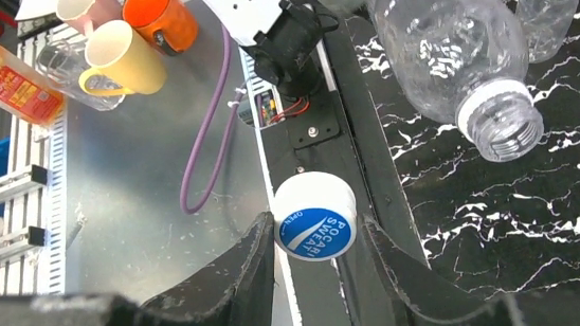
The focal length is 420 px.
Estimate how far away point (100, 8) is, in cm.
63.0
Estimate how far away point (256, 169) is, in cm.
57.9
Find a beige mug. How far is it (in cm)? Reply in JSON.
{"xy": [119, 55], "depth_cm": 61.6}
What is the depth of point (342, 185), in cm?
14.3
